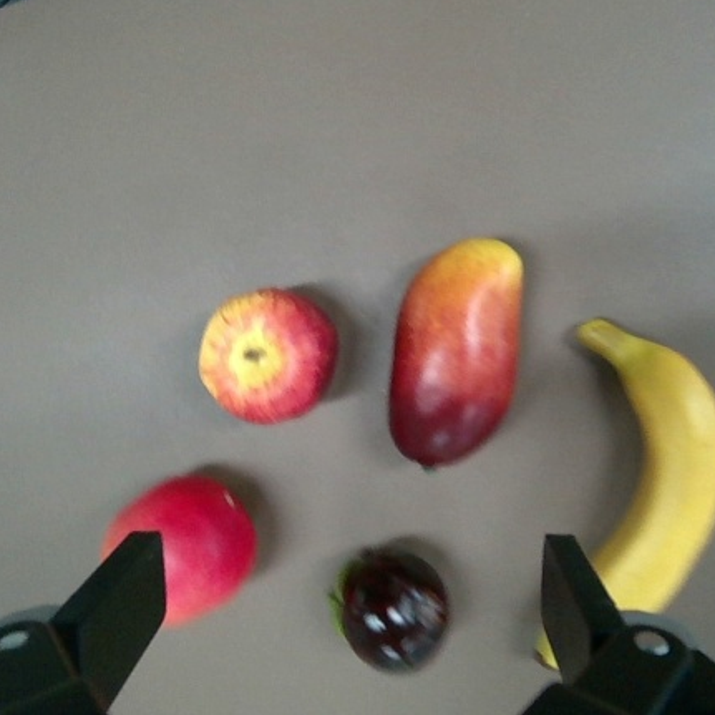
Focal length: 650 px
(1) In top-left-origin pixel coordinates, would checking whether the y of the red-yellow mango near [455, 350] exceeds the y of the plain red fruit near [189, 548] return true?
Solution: no
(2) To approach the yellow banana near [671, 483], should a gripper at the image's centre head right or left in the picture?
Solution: right
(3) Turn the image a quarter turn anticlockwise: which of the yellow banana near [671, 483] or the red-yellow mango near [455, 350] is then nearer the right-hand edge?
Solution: the yellow banana
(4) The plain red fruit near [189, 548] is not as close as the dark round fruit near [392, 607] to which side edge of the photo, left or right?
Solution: right
